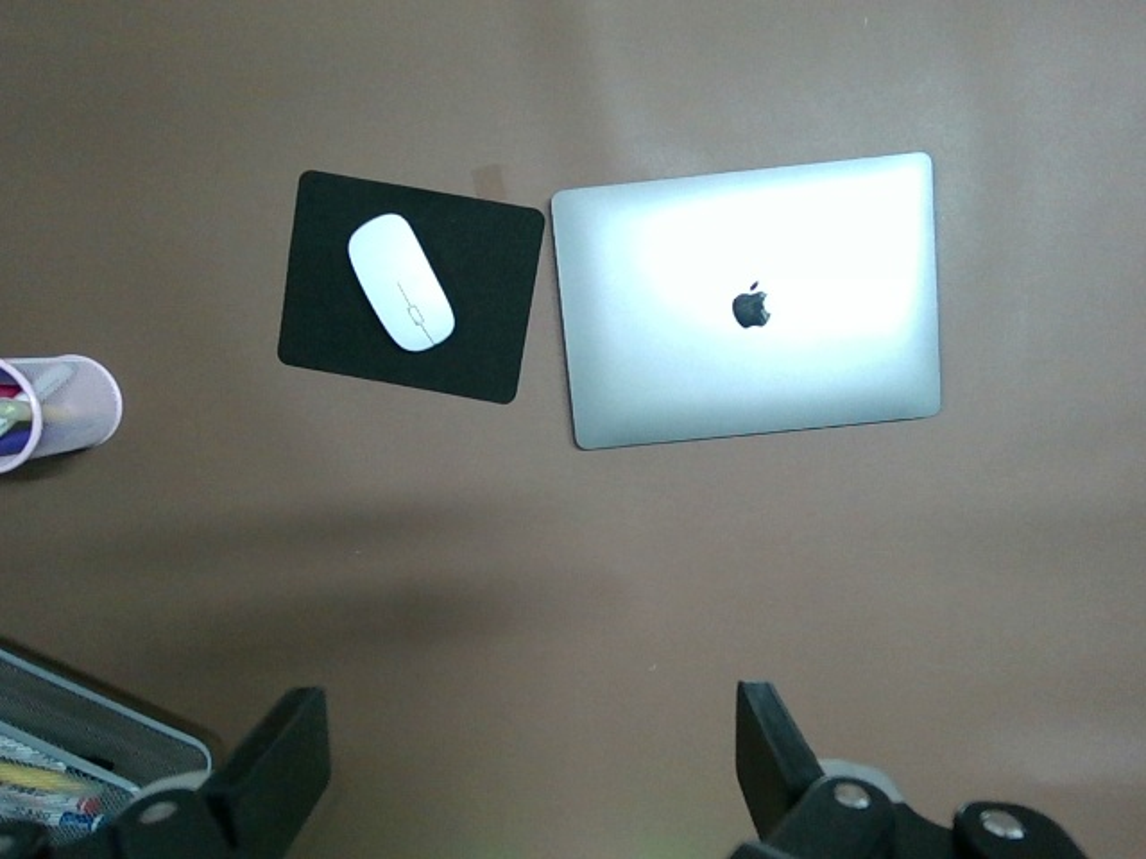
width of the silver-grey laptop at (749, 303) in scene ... 21.1 cm
